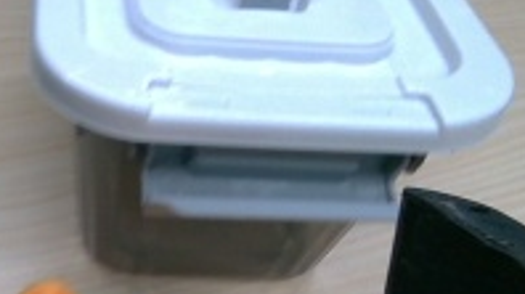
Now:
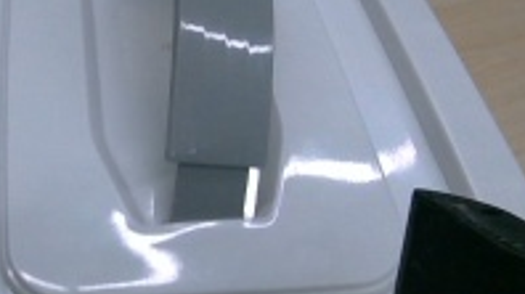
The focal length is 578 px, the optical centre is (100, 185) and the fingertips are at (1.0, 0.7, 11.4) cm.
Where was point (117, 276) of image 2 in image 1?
[209, 28]
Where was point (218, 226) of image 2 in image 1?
[272, 12]
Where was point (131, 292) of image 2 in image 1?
[218, 35]
